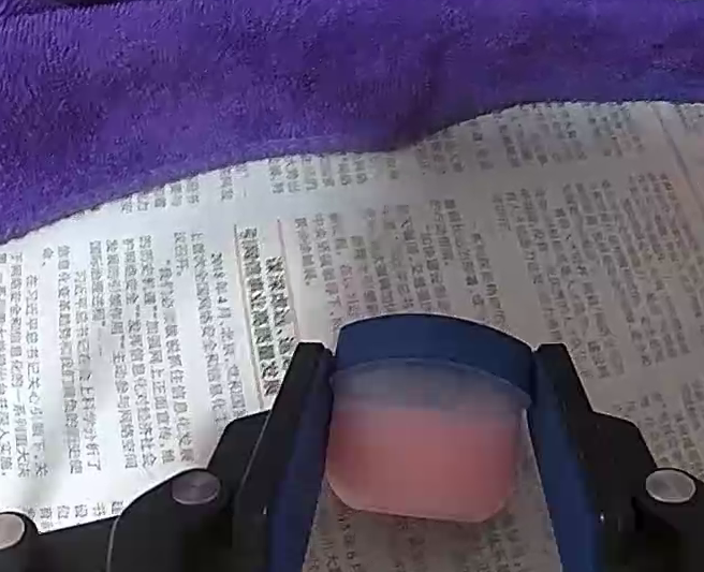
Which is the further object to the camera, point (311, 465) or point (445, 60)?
point (445, 60)

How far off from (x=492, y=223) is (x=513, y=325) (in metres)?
0.03

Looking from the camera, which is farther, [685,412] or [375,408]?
[685,412]

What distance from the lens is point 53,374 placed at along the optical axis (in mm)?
131

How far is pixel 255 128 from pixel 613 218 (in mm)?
92

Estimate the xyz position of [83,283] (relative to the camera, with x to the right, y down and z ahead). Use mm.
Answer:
(-60, 1, 139)

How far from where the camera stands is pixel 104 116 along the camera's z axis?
0.432ft

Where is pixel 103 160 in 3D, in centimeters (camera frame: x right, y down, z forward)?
(-5.7, -2.7, 14.0)

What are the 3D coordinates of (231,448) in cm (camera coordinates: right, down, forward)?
(-1.8, 2.4, 9.6)

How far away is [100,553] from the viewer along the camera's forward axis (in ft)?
0.25

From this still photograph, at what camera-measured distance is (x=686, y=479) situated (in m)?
0.08

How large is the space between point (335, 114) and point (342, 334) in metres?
0.06

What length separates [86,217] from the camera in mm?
145

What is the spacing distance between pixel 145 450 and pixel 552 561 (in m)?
0.09

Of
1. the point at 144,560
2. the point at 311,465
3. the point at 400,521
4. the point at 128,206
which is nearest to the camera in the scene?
the point at 144,560

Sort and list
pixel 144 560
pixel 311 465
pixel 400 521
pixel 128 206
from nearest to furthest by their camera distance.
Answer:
1. pixel 144 560
2. pixel 311 465
3. pixel 400 521
4. pixel 128 206

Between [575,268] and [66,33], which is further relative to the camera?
[575,268]

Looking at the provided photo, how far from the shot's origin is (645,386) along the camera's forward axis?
5.57 inches

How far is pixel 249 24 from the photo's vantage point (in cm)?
12.6

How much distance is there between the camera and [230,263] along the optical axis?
14.5 centimetres

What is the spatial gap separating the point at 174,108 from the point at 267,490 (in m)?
0.09

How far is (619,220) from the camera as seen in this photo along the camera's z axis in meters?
0.16

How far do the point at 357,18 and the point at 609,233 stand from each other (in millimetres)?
82
